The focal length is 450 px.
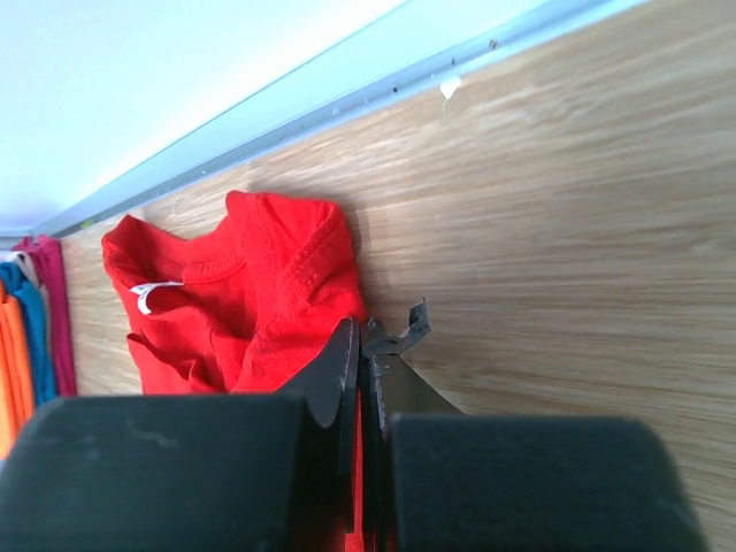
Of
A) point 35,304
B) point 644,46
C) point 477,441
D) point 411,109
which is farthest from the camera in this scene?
point 35,304

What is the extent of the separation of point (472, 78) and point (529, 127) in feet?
0.073

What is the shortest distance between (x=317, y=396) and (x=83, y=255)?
1.400 feet

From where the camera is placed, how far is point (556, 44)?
103 millimetres

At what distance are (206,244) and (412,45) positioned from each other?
145 millimetres

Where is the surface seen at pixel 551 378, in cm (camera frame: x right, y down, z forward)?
(4.5, 2.6, 11.2)

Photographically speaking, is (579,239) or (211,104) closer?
(579,239)

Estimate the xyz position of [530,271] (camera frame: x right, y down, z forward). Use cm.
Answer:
(4.1, -0.1, 11.3)

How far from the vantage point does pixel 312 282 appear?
0.152 meters

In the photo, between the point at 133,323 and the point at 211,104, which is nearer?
the point at 211,104

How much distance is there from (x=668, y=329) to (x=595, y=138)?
0.144 feet

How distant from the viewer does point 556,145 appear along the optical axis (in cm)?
10.6

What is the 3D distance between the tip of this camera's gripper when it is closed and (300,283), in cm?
2.6

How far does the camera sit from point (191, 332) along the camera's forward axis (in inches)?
9.18

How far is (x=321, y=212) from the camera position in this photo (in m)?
0.156

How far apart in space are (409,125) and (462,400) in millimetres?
83

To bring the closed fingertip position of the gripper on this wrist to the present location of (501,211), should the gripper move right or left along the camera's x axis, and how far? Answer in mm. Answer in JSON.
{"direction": "right", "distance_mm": 37}

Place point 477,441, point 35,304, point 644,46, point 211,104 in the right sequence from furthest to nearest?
point 35,304 > point 211,104 > point 644,46 > point 477,441

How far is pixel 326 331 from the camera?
0.157m

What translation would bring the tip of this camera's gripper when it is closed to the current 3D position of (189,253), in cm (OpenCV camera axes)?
(-9.6, -3.0, 9.6)

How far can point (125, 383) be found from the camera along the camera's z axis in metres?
0.364

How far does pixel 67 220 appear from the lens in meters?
0.469

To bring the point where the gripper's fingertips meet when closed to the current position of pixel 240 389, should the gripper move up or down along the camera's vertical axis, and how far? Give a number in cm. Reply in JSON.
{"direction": "down", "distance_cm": 2.6}

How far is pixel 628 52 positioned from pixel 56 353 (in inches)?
22.05

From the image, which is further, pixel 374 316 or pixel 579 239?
pixel 374 316

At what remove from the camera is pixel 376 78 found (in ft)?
0.514

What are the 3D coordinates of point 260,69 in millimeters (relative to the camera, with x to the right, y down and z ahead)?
(-46, -86, 187)
